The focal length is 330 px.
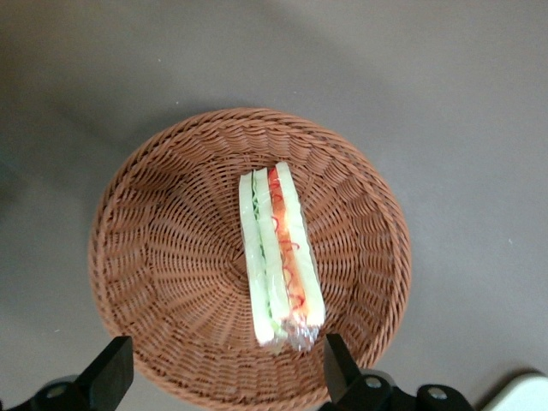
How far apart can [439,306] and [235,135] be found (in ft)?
0.921

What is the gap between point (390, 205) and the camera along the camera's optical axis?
0.283 metres

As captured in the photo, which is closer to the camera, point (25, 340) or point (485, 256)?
point (485, 256)

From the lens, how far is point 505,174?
331mm

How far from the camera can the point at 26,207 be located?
0.346 metres

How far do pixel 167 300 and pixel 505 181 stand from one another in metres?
0.368

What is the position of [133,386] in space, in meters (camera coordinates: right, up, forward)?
(-0.166, -0.205, 0.382)

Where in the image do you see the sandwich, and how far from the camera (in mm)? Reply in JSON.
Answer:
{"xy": [280, 257], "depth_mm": 249}

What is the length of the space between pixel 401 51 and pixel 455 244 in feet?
0.660

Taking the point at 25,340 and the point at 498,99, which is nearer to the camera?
the point at 498,99

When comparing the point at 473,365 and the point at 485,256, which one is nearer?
the point at 485,256

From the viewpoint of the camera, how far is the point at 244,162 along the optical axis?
320 mm

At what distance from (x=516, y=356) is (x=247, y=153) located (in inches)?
14.52

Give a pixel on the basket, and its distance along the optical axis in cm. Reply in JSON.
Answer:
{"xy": [163, 257], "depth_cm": 33.8}

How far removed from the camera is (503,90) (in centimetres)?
31.7

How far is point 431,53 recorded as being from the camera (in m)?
0.312

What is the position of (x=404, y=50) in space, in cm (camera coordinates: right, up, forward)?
(12.1, 15.0, 31.2)

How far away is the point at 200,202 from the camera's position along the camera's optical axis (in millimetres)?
327

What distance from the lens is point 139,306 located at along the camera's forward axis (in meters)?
0.334
